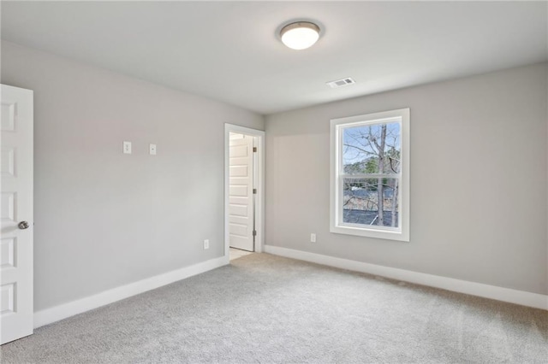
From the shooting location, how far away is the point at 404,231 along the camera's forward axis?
3.52 metres

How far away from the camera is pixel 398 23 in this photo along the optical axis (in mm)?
2070

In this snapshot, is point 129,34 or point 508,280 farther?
point 508,280

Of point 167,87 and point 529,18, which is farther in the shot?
point 167,87

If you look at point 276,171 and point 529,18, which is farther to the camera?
point 276,171

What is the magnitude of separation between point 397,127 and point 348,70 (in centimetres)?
118

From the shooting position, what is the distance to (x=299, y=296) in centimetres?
307

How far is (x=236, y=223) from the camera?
520 centimetres

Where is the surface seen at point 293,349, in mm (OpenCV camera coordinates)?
(142, 1236, 2104)

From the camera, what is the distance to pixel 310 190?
4379 millimetres

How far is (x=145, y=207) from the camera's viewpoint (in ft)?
10.6

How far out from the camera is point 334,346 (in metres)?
2.15

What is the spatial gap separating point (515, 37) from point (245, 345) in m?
3.19

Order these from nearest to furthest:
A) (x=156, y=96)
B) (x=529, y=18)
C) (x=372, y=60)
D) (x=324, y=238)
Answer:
(x=529, y=18)
(x=372, y=60)
(x=156, y=96)
(x=324, y=238)

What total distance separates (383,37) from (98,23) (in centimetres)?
214

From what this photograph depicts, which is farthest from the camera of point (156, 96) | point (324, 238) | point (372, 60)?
point (324, 238)

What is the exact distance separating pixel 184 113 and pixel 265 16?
199 cm

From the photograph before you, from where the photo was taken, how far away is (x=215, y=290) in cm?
321

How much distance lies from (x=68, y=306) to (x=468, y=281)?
4.02m

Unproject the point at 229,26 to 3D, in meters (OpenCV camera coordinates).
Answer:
(-0.33, -1.15, 2.11)

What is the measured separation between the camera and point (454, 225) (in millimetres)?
3199

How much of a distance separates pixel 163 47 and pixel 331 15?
1.43 meters

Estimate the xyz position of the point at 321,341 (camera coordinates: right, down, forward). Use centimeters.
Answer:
(37, 124, 222)
